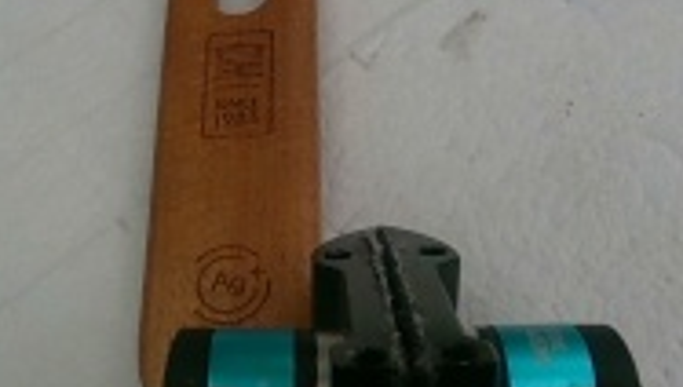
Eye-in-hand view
**Need to know the nearer one: the spatula located at column 235, row 162 or pixel column 348, row 301.**
pixel column 348, row 301

**Need to know the nearer one: pixel column 633, row 264 or pixel column 191, row 363.**
pixel column 191, row 363

**Need to know the nearer one: pixel column 396, row 162 or pixel column 294, row 304.**
pixel column 294, row 304

**Work out how far pixel column 177, row 151 is from the camera's viewpoint.**
roughly 117 mm

**Can you tell how far pixel column 520, row 52 is from the camera?**
roughly 136 mm

**I'm wondering how far pixel column 396, row 162 is from pixel column 520, row 52.**
roughly 29 mm

**I'm wondering how far pixel column 191, row 363 is from pixel column 633, row 264.**
roughly 70 mm

